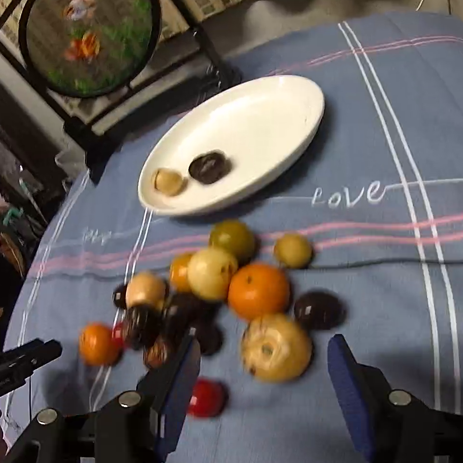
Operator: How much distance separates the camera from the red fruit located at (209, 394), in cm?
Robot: 19
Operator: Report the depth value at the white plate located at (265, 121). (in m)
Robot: 0.35
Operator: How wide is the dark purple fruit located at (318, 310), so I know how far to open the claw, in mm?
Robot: 34
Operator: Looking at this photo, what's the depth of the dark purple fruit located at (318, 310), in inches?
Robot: 7
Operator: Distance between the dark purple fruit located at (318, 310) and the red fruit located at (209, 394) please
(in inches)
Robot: 4
